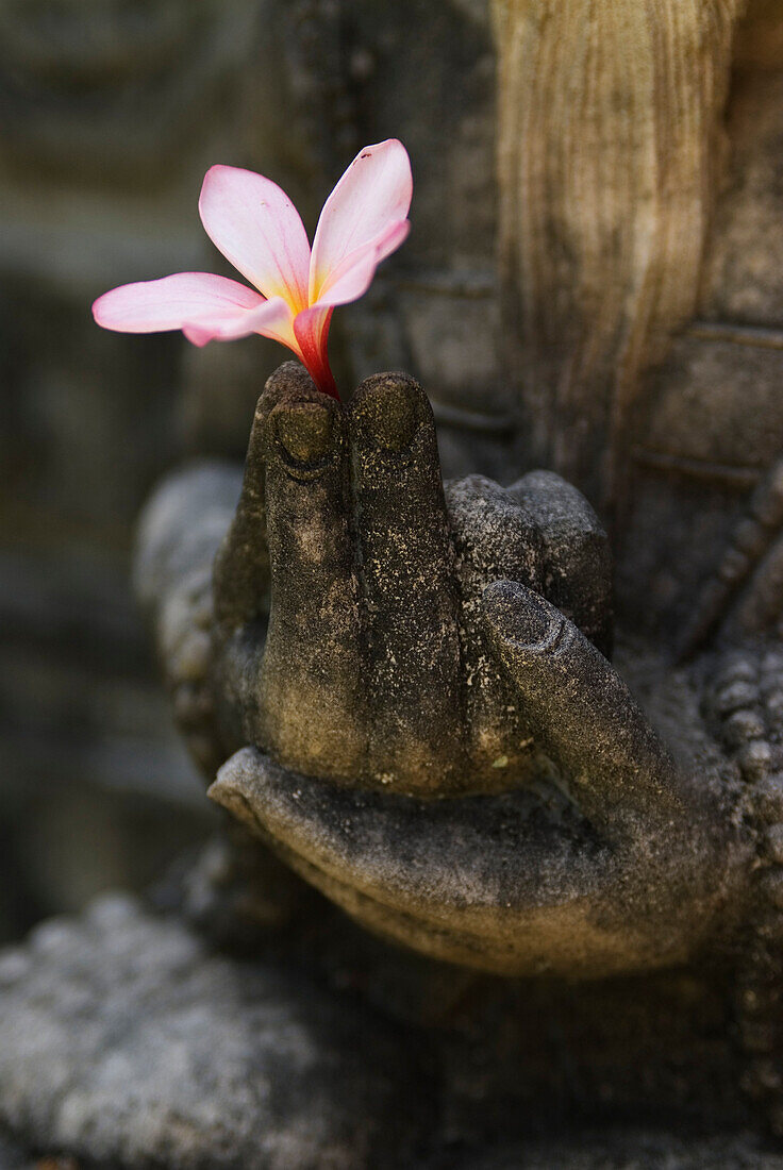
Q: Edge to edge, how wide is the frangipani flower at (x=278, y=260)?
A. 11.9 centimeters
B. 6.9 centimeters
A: B. 6.9 centimeters
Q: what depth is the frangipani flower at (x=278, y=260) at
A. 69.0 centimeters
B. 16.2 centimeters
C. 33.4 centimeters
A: C. 33.4 centimeters
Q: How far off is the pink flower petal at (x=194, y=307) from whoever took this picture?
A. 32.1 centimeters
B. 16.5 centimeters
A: A. 32.1 centimeters
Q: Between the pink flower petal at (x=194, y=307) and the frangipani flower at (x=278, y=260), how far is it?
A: 2.4 centimeters.
